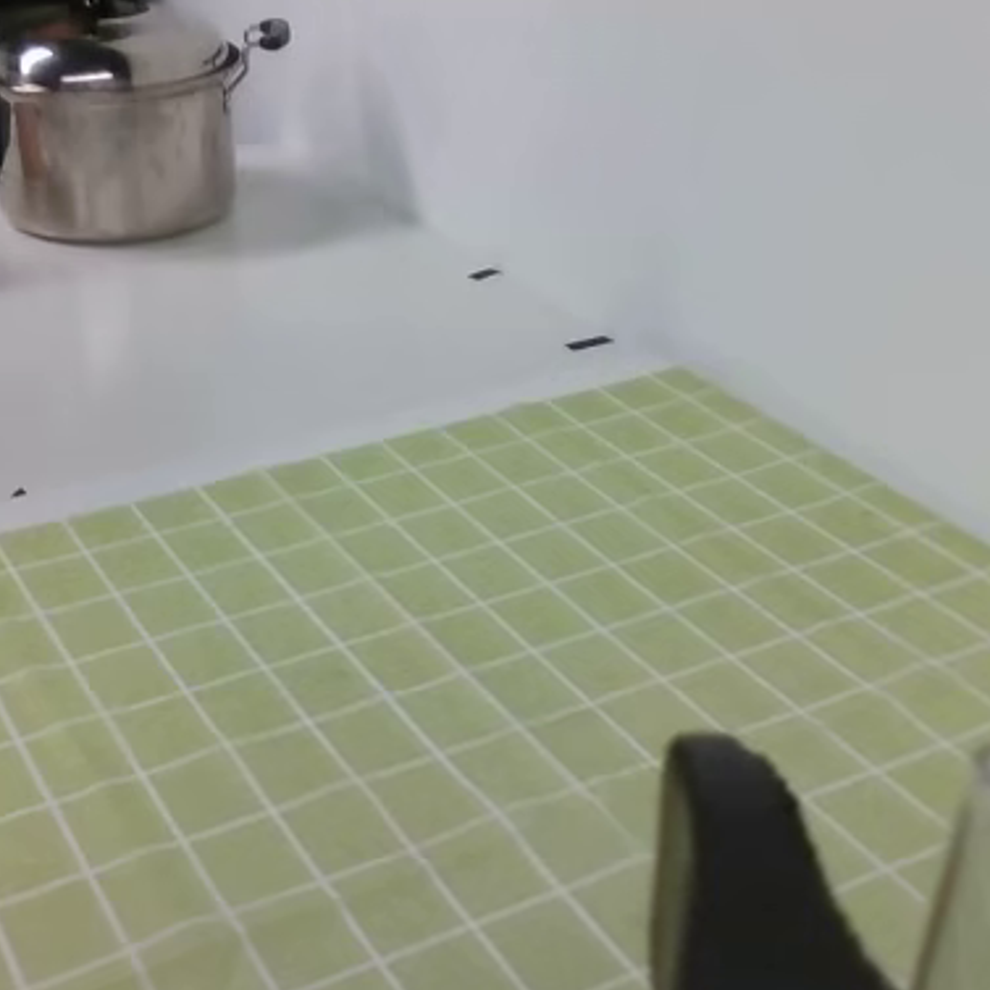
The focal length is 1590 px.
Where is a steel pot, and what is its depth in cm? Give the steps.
Pixel: (106, 114)
Edge pixels: (115, 19), (130, 239)
Apparent size = sqrt((130 - 115)^2 + (239 - 19)^2) = 221 px
Actual size ≈ 17.3 cm
Depth = focal length * actual size / apparent size = 1590 * 17.3 / 221 = 124.5 cm
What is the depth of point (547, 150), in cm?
112.2
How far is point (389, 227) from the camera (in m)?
1.300
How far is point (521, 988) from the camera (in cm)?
56.8
